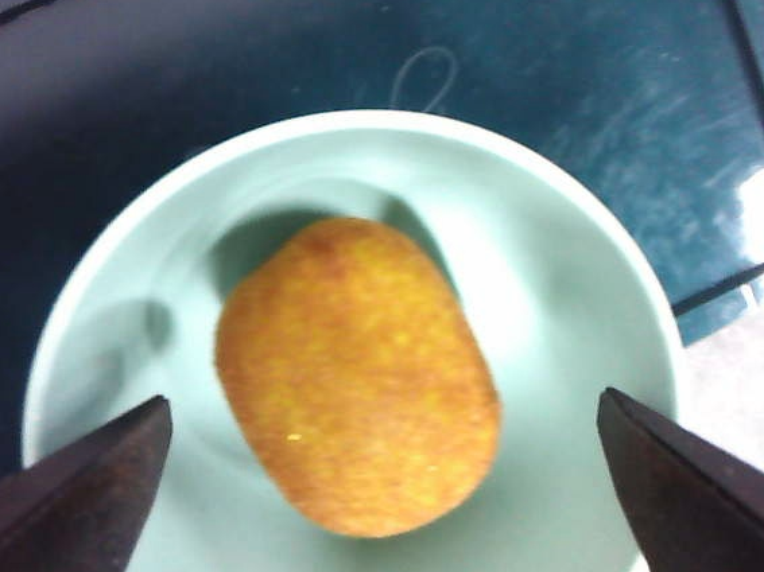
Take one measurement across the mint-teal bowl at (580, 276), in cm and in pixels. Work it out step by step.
True size ≈ 12.0 cm
Opposite edges: (38, 347), (681, 347)
Size in the image = 681 - 38 = 643 px
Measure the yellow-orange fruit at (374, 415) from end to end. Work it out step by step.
True size ≈ 6.8 cm
Opposite edges: (287, 241), (428, 523)
Size in the image = √((428 - 287)² + (523 - 241)²) = 315 px
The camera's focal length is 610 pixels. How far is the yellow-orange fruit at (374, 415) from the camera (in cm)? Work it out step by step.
Distance = focal length × true size / size in the image = 610 × 6.8 / 315 = 13.2 cm
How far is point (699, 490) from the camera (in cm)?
8.8
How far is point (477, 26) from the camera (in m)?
0.166
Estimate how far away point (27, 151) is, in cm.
15.5
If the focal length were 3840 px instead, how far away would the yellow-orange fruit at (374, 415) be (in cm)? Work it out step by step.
Distance = focal length × true size / size in the image = 3840 × 6.8 / 315 = 82.9 cm
